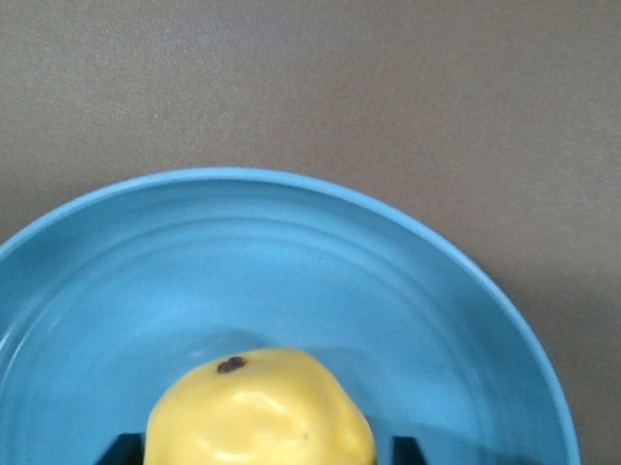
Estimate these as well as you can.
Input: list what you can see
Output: blue dish, yellow fruit-like object, black gripper tips, brownish-grey surface
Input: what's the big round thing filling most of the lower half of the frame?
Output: It's a blue plate or shallow bowl.
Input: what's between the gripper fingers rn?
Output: a smooth yellow fruit-like object
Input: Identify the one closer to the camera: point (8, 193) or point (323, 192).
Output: point (323, 192)
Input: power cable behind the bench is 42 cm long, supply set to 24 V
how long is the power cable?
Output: 42 cm
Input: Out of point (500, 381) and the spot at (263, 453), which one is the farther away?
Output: point (500, 381)
